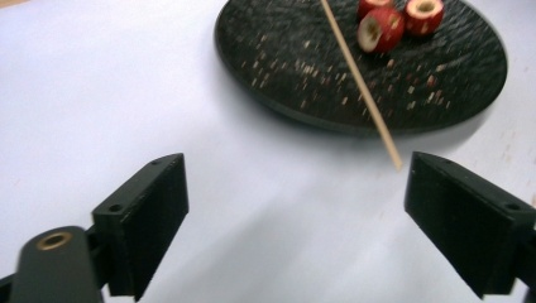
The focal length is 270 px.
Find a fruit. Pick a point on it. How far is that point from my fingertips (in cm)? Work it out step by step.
Where the fingertips would meet: pixel (293, 167), depth ≈ 11.2 cm
Fruit: pixel (381, 29), depth ≈ 18.6 cm
Forward = object depth - fingertip depth = 18.6 - 11.2 = 7.4 cm
Right of the fingertips ≈ 6.7 cm
Down from the fingertips ≈ -9.0 cm
Straight-line distance = sqrt(forward^2 + right^2 + down^2) = sqrt(7.4^2 + 6.7^2 + (-9.0)^2) = 13.4 cm
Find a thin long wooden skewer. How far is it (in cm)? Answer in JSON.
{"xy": [367, 97], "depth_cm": 17.4}
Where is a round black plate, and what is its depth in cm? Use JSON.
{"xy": [436, 80], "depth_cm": 18.4}
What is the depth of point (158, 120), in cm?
18.0
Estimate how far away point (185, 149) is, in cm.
16.7
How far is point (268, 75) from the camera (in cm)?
18.1
